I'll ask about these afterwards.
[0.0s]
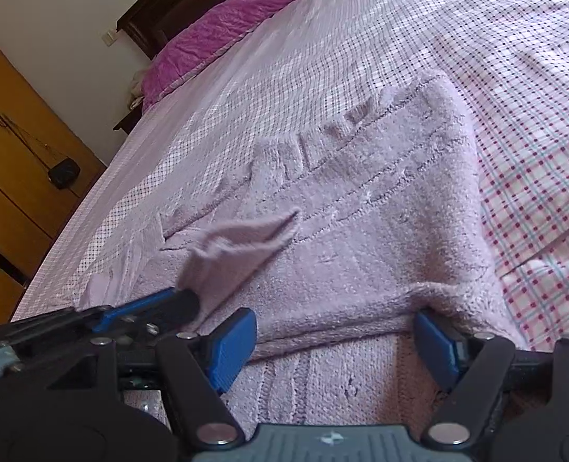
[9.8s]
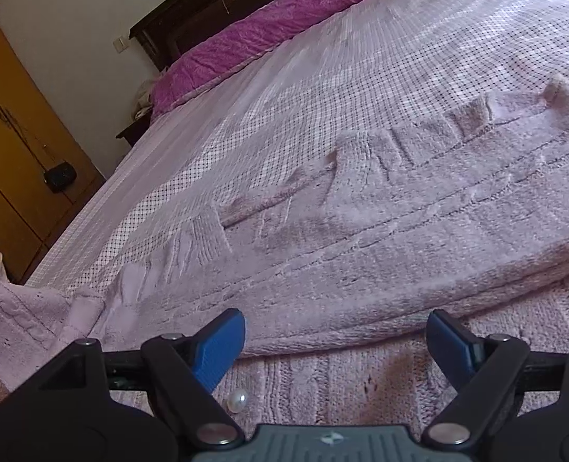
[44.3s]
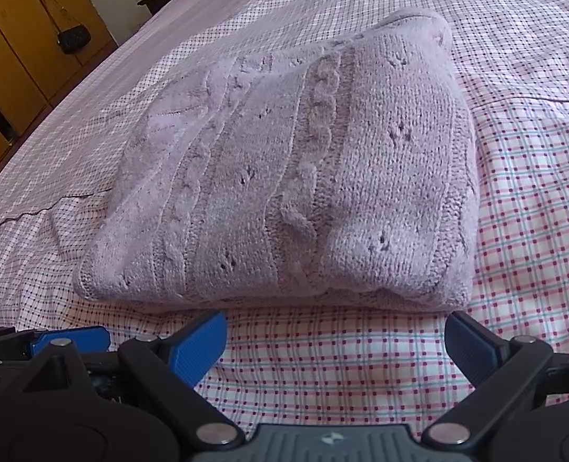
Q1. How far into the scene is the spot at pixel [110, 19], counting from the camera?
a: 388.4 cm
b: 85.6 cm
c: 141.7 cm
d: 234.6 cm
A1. d: 234.6 cm

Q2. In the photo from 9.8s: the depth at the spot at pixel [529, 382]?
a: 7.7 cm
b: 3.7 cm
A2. a: 7.7 cm

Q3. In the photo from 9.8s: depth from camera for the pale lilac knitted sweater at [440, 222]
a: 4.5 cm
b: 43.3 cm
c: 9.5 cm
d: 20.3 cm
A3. d: 20.3 cm

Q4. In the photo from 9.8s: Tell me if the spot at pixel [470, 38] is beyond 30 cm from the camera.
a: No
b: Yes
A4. b: Yes

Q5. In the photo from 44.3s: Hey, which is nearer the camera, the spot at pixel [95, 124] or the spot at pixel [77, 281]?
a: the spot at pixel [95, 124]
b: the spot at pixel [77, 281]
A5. b: the spot at pixel [77, 281]

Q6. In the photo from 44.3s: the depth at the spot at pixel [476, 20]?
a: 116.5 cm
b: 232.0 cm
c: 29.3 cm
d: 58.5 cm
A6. c: 29.3 cm

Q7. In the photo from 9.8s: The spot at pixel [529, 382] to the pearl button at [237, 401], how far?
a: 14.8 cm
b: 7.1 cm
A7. a: 14.8 cm

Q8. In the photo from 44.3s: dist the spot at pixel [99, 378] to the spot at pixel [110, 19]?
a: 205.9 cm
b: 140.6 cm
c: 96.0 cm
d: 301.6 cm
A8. d: 301.6 cm

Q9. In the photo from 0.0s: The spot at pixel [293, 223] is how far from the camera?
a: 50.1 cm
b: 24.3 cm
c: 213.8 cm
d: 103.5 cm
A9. b: 24.3 cm

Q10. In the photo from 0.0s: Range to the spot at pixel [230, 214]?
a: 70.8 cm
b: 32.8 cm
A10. b: 32.8 cm

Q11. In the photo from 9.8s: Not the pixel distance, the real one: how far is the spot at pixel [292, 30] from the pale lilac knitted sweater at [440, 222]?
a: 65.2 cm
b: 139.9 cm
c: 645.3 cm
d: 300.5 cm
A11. b: 139.9 cm

